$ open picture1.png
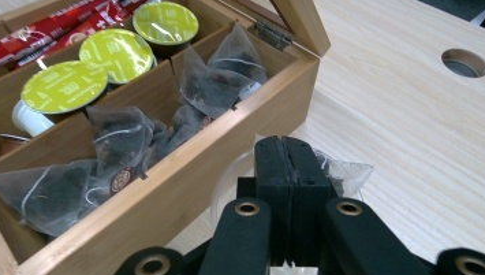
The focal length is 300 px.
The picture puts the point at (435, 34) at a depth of 360 millimetres.
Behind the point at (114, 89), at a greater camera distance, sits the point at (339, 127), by 51 millimetres.
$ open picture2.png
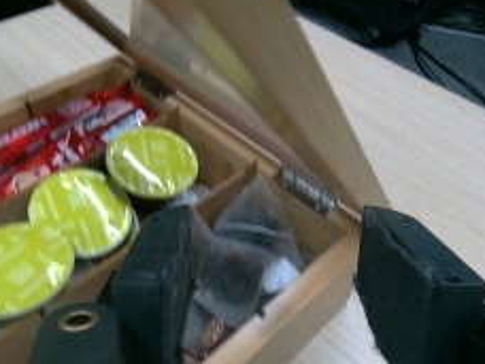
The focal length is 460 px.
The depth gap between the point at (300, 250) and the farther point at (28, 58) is 203 millimetres.
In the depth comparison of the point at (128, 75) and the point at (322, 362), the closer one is the point at (322, 362).
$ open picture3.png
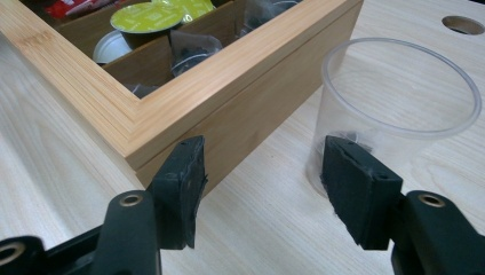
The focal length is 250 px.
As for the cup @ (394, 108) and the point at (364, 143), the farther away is the cup @ (394, 108).
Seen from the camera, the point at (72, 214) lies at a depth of 174 millimetres.
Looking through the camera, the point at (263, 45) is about 148 millimetres away.
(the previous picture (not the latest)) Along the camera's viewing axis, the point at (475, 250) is 336 millimetres out.
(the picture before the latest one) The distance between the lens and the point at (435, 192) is 374 millimetres.
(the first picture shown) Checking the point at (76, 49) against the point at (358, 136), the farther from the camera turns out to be the point at (358, 136).
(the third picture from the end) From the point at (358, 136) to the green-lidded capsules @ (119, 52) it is 218 millimetres.
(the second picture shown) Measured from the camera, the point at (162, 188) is 258 millimetres away.
